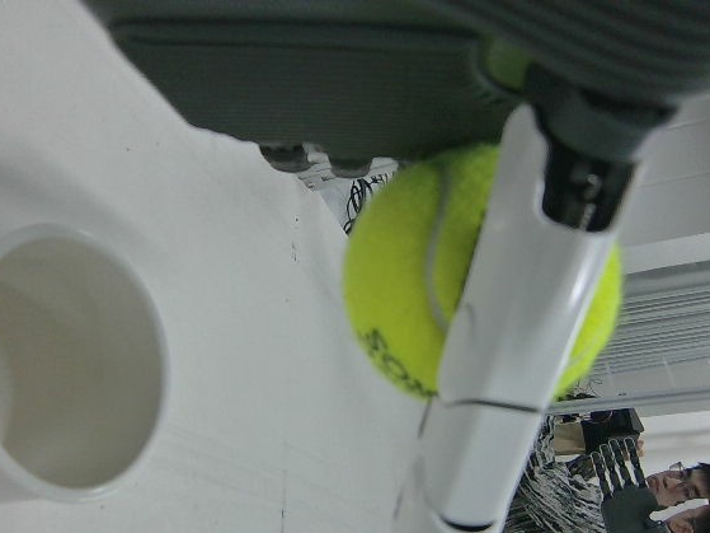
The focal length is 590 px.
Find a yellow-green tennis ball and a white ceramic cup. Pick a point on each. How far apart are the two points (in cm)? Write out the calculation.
Yellow-green tennis ball: at (391, 274), depth ≈ 10.9 cm
White ceramic cup: at (55, 355), depth ≈ 26.2 cm
Offset in the image plane ≈ 14.3 cm
Depth offset = 26.2 - 10.9 = 15.3 cm
Distance = sqrt(offset in the image plane^2 + depth offset^2) = sqrt(14.3^2 + 15.3^2) = 20.9 cm
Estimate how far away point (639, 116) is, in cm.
7.5
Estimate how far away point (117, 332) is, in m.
0.247
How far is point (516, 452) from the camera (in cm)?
10.0
